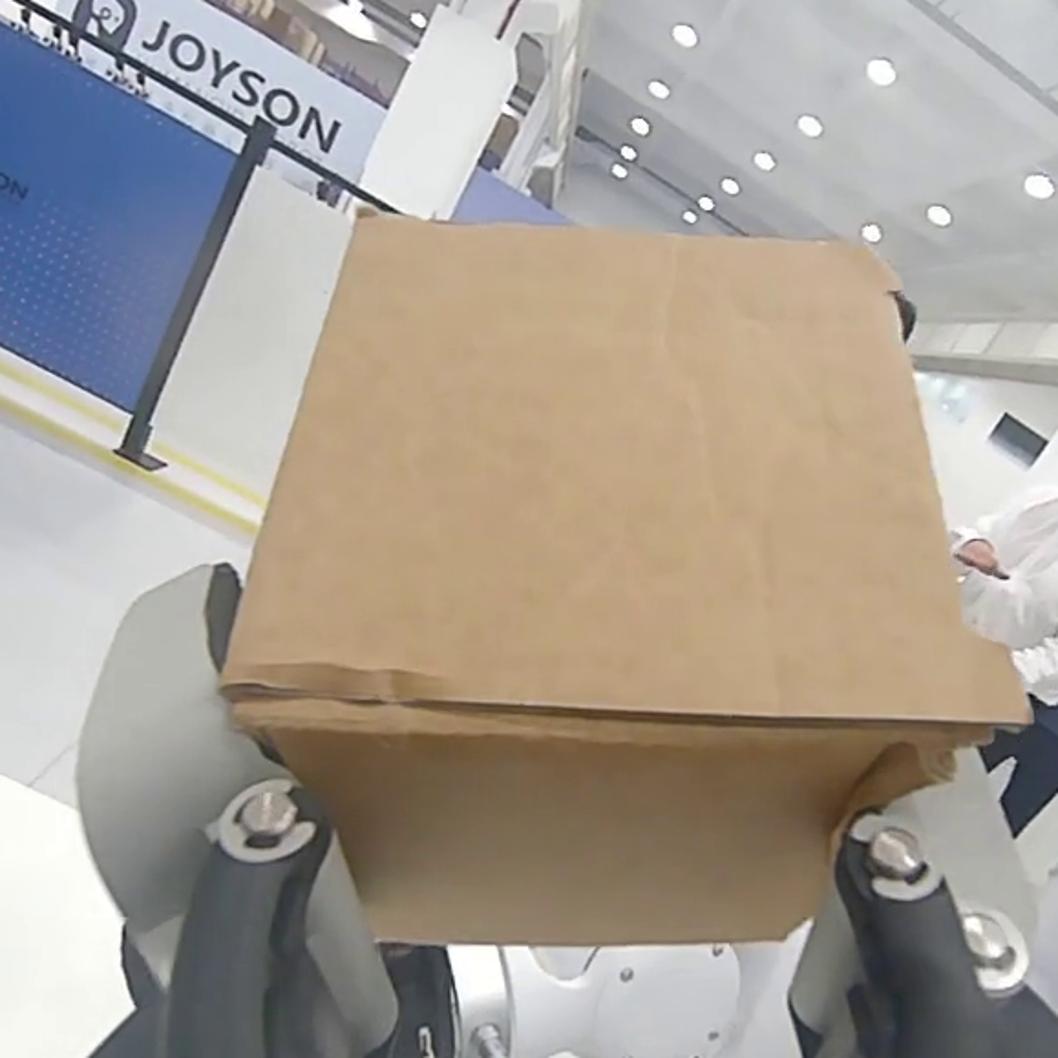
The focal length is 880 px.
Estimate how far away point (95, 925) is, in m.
0.587
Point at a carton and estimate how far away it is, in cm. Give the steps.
Pixel: (607, 523)
Endpoints: (248, 573), (960, 606)
Span in pixels = sqrt((960 - 248)**2 + (606 - 573)**2) = 713 px
Real span ~ 7.6 cm
Depth = focal length * real span / span in pixels = 880 * 7.6 / 713 = 9.4 cm
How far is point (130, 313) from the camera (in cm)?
285.2
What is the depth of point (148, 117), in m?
2.652
